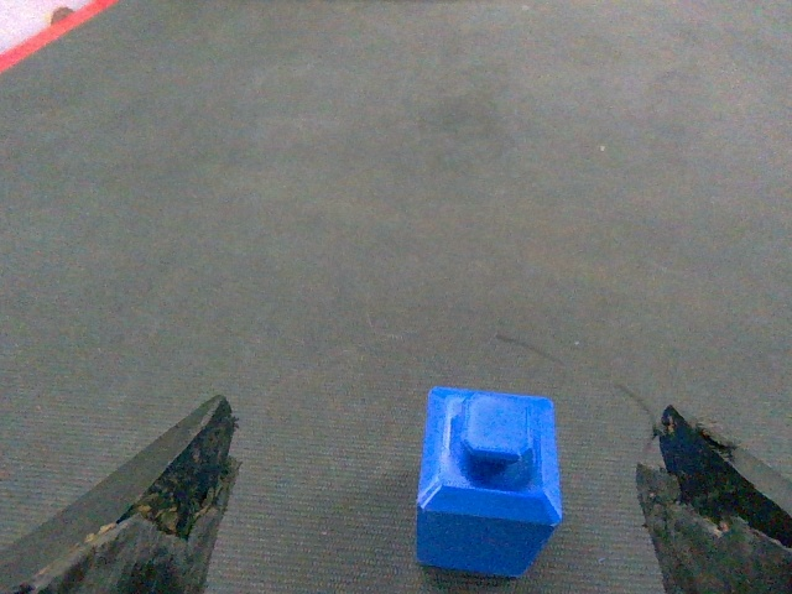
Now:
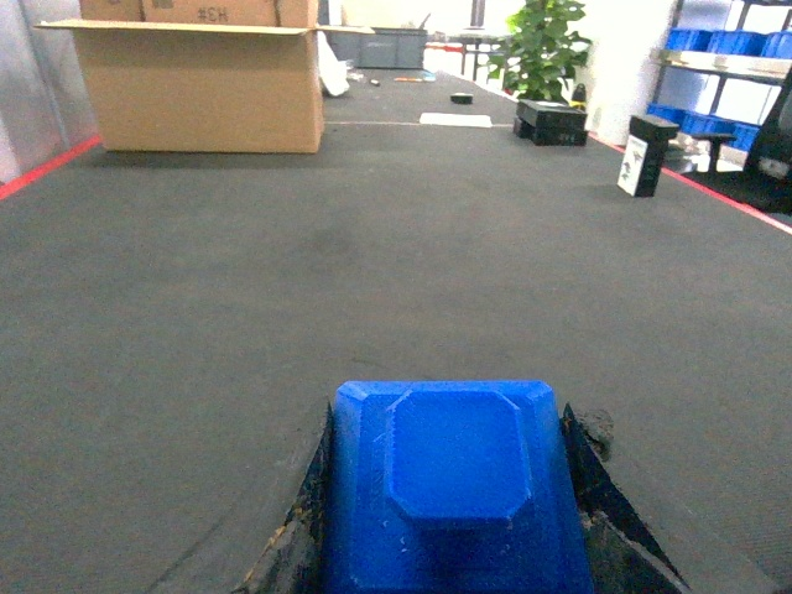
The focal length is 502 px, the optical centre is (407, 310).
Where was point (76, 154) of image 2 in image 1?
out of view
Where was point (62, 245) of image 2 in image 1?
[119, 100]
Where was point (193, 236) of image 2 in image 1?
[281, 97]
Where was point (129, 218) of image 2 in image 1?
[204, 64]
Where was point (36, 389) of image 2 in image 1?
[48, 331]
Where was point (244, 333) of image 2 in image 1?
[336, 266]
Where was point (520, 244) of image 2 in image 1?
[762, 141]
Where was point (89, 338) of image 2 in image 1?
[128, 251]
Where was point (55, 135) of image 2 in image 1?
out of view
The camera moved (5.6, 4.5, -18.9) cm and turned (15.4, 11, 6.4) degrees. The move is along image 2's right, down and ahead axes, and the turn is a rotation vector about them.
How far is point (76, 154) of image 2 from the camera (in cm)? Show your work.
Match in image 1: out of view, so can't triangulate
Depth by eye ~ 106.6 cm
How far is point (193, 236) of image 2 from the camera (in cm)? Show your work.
Match in image 1: (281, 97)
Lens distortion: small
Corrected for the turn = (281, 97) rotated by (-15.4, -11, -6.4) degrees = (169, 254)
Disparity in x = 169 - 193 = -24 px
Pixels from centre = 169 - 407 = -238 px
Depth = (focal length * move right - pixels from centre * move ahead) / disparity = (502 * 5.6 - (-238) * (-18.9)) / (-24) = (2811.2 - 4498.2) / (-24) = -1687 / (-24) = 70.3 cm
